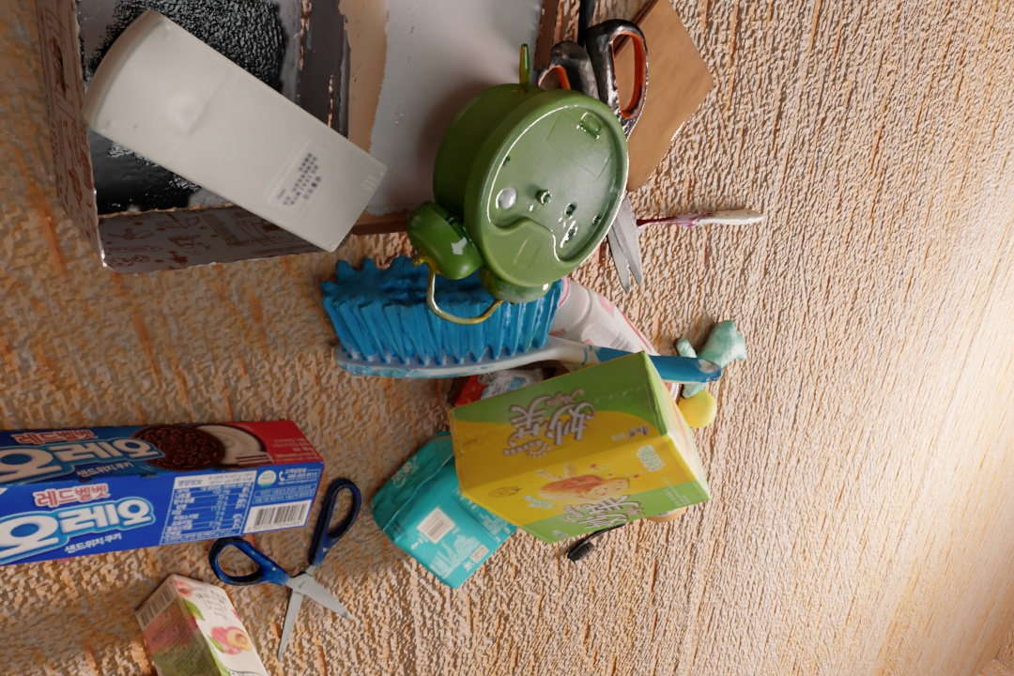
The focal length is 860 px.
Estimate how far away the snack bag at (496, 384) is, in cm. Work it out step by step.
Edges: (446, 400), (557, 366)
True size across the view ≈ 9.4 cm
Size in the image = sqrt((557 - 446)^2 + (400 - 366)^2) = 116 px
Depth = focal length * true size / size in the image = 860 * 9.4 / 116 = 69.7 cm
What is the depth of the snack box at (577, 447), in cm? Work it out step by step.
Edges: (459, 491), (687, 422)
True size across the view ≈ 19.1 cm
Size in the image = sqrt((687 - 459)^2 + (491 - 422)^2) = 238 px
Depth = focal length * true size / size in the image = 860 * 19.1 / 238 = 69.0 cm
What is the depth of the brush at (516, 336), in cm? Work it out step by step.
Edges: (336, 356), (721, 366)
True size across the view ≈ 28.0 cm
Size in the image = sqrt((721 - 336)^2 + (366 - 356)^2) = 385 px
Depth = focal length * true size / size in the image = 860 * 28.0 / 385 = 62.5 cm
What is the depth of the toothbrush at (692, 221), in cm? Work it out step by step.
Edges: (636, 223), (763, 215)
True size across the view ≈ 11.3 cm
Size in the image = sqrt((763 - 636)^2 + (223 - 215)^2) = 127 px
Depth = focal length * true size / size in the image = 860 * 11.3 / 127 = 76.5 cm
